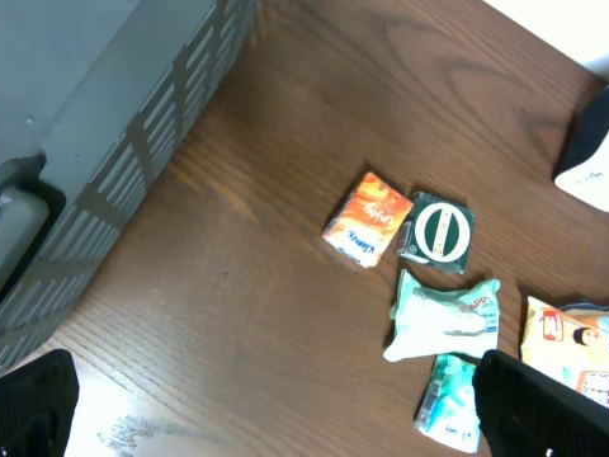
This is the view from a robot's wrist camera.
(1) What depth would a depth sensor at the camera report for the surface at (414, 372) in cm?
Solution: 40.0 cm.
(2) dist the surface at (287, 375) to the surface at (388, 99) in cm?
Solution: 29.0 cm.
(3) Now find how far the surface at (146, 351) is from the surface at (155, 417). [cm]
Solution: 5.6 cm.
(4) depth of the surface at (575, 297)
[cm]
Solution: 45.5 cm.
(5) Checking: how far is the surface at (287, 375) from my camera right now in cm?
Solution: 37.1 cm.
